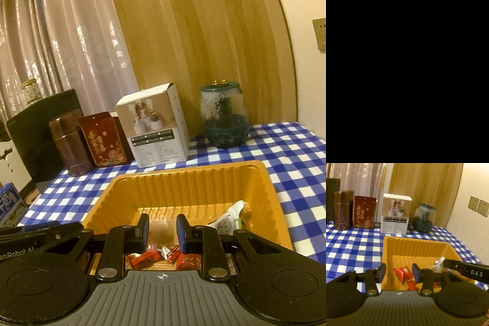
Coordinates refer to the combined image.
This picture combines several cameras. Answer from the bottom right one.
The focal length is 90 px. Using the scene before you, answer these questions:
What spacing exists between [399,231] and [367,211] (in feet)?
0.611

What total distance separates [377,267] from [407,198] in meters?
0.320

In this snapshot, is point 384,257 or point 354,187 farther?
point 354,187

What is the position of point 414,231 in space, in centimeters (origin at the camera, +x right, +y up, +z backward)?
(4.0, 7.6, -54.3)

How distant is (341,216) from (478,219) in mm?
763

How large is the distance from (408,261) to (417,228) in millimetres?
262

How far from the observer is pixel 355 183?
94.3cm

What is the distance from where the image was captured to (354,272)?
0.082 metres

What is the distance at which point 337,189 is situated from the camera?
50.8 centimetres

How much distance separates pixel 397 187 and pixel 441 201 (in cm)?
32.8

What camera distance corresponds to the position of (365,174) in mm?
894

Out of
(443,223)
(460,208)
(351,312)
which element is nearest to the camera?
(351,312)

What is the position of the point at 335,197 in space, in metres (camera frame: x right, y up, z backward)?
(-0.315, 0.211, -0.285)

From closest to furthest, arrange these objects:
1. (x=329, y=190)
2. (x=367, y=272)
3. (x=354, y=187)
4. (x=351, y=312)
(x=351, y=312), (x=367, y=272), (x=329, y=190), (x=354, y=187)

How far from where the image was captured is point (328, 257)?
0.231 meters

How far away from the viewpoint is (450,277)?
84 millimetres

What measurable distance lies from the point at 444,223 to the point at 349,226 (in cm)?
68.2

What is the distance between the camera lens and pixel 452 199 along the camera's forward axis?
23.64 inches

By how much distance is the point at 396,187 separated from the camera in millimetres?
451

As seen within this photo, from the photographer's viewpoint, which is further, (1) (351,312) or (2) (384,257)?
(2) (384,257)

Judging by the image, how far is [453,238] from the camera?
0.608 meters

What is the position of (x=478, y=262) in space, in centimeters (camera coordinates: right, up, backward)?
(41.4, -10.6, -42.1)

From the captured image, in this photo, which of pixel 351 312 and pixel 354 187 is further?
pixel 354 187
